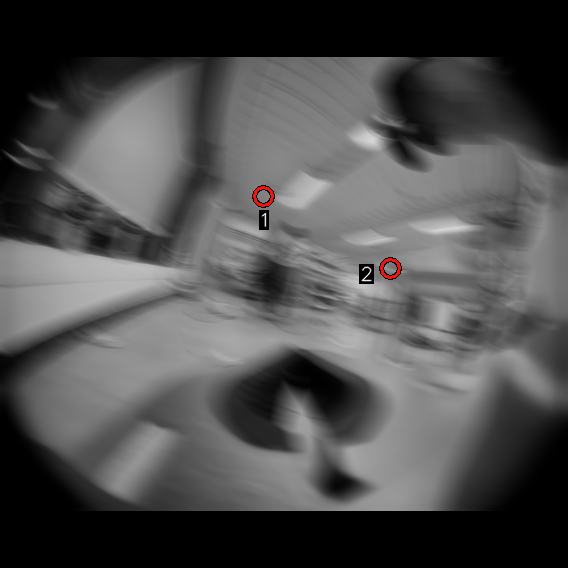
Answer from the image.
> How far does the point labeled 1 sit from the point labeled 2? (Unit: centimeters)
About 486 centimetres, straight-line.
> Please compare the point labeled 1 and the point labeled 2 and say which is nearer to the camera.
The point labeled 1, by the look of it.
